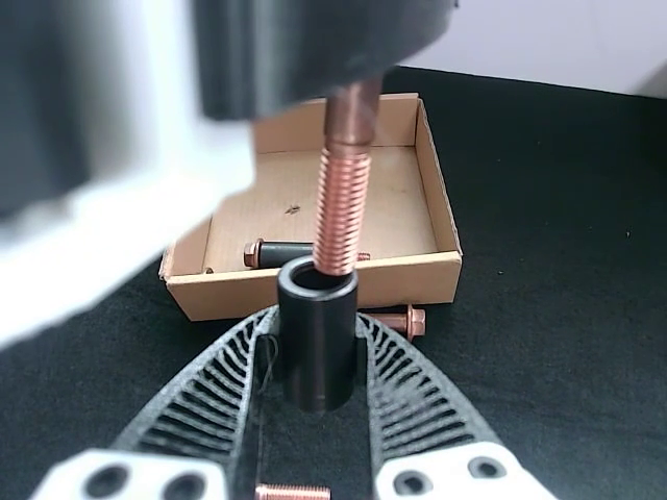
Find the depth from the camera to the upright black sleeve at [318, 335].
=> Approx. 11.0 centimeters.
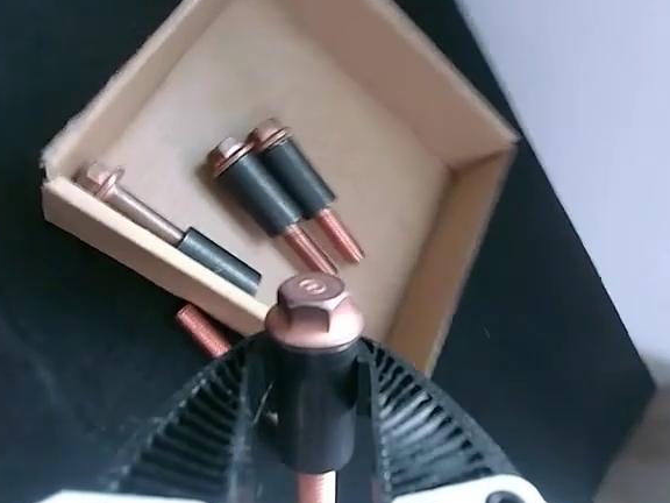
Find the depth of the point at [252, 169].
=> Approx. 22.3 centimeters.
